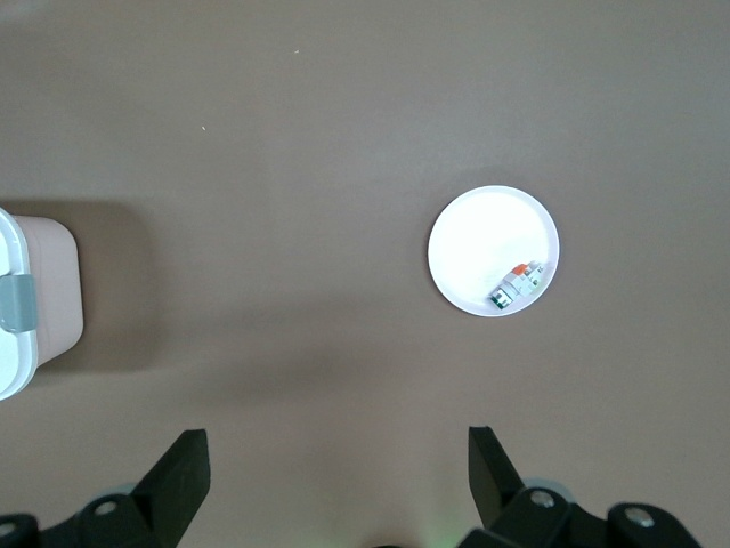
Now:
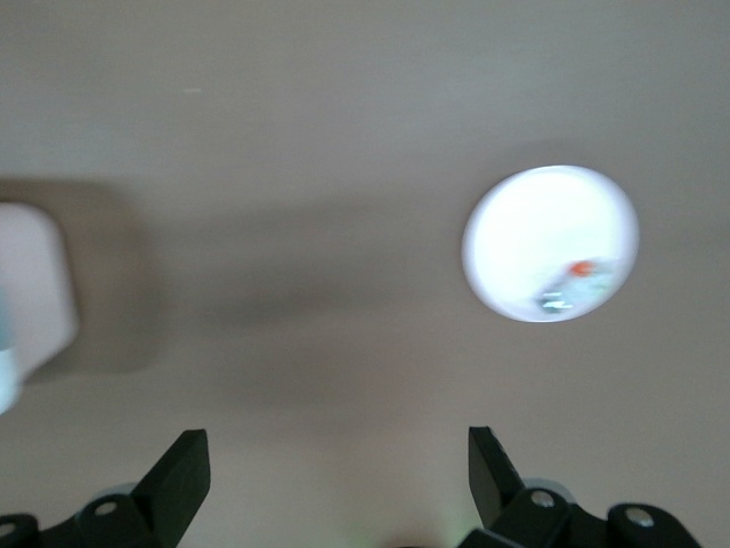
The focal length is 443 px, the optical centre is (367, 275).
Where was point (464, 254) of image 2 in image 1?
[424, 259]
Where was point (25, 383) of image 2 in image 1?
[30, 387]
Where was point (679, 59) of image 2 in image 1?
[577, 108]
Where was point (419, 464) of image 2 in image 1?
[392, 456]
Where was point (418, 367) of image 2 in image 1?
[388, 361]
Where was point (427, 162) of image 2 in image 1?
[391, 185]
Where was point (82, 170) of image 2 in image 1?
[105, 193]
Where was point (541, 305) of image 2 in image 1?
[492, 302]
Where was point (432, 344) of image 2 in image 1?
[401, 339]
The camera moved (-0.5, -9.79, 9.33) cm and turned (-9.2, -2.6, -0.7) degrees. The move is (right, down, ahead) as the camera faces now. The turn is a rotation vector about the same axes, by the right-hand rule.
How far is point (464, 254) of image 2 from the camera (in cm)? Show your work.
In image 1: (424, 259)
Lens distortion: small
Corrected for the turn = (424, 259) rotated by (9.2, 2.6, 0.7) degrees = (447, 187)
Disparity in y = 187 - 254 = -67 px
Pixels from centre = 187 - 275 = -88 px
Depth = (focal length * move down - pixels from centre * move ahead) / disparity = (443 * (-9.79) - (-88) * 9.33) / (-67) = (-4336.97 - (-821.04)) / (-67) = -3515.93 / (-67) = 52.5 cm
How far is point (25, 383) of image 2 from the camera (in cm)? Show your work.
In image 1: (30, 387)
Lens distortion: small
Corrected for the turn = (30, 387) rotated by (9.2, 2.6, 0.7) degrees = (68, 308)
Disparity in y = 308 - 383 = -75 px
Pixels from centre = 308 - 275 = 33 px
Depth = (focal length * move down - pixels from centre * move ahead) / disparity = (443 * (-9.79) - 33 * 9.33) / (-75) = (-4336.97 - 307.89) / (-75) = -4644.86 / (-75) = 61.9 cm
